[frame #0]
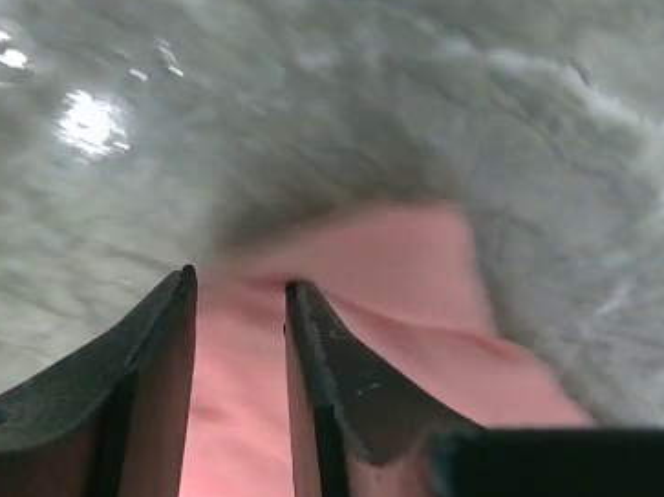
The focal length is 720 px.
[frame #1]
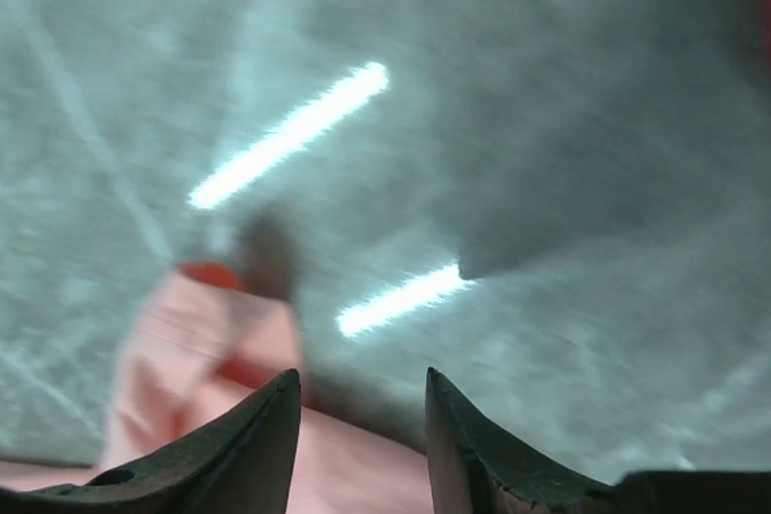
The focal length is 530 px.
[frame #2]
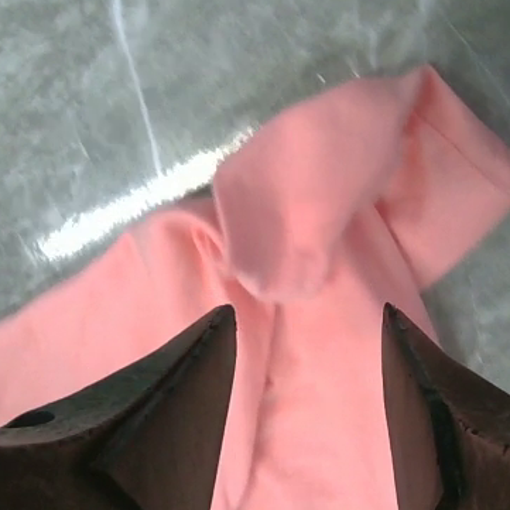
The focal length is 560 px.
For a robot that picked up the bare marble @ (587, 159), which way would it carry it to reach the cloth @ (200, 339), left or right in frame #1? Left.
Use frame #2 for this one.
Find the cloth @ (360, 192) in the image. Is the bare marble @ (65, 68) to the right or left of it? Left.
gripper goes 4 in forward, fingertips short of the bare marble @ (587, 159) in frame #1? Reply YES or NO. NO.
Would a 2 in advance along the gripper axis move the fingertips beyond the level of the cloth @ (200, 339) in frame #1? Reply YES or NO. YES.
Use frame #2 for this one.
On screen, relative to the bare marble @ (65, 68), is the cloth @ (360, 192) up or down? Down.
